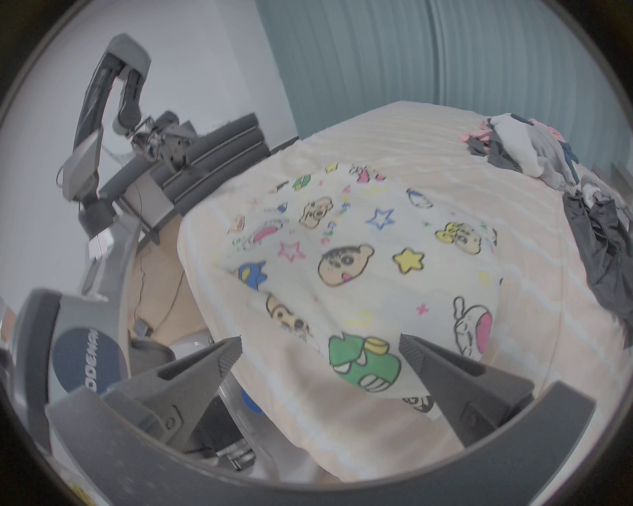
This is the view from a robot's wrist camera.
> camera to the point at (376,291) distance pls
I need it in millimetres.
118 millimetres
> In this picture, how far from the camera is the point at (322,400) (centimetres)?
10.4 centimetres
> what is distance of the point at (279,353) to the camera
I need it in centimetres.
13.5 centimetres
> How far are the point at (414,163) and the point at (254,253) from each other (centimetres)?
33.1 centimetres
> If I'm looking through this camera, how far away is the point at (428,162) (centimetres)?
27.9 centimetres
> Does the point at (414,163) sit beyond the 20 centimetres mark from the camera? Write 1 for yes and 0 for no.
1
